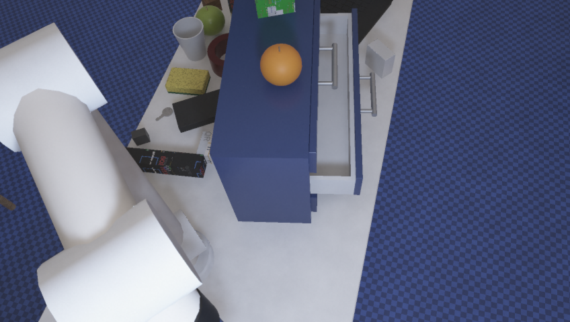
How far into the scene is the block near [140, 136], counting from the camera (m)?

Roughly 1.03m.

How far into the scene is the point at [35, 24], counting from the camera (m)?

Roughly 2.33m.

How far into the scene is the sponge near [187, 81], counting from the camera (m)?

Roughly 1.10m.

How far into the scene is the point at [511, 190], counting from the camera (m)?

Roughly 1.69m.

